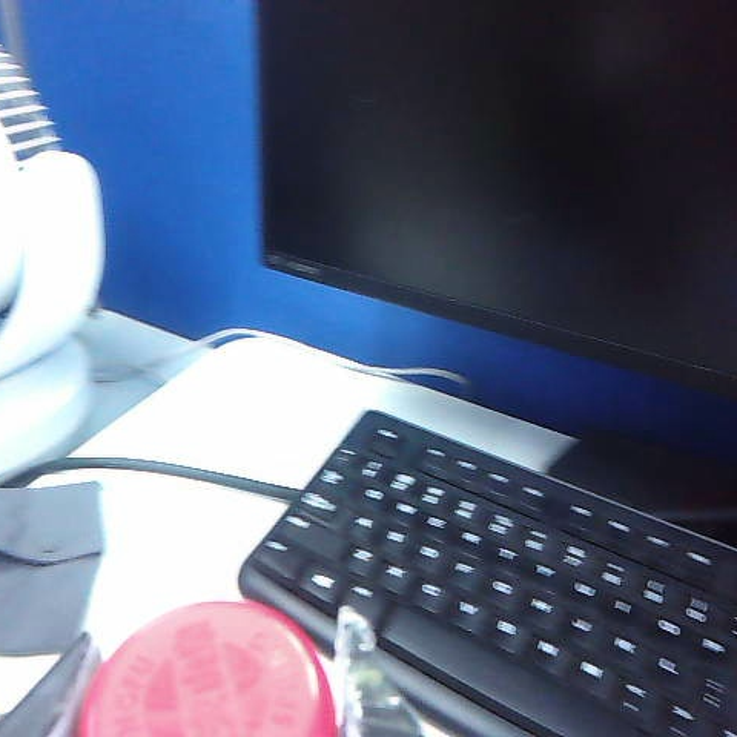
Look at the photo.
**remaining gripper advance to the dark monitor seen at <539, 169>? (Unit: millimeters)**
236 mm

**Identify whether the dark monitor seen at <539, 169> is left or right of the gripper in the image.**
Right

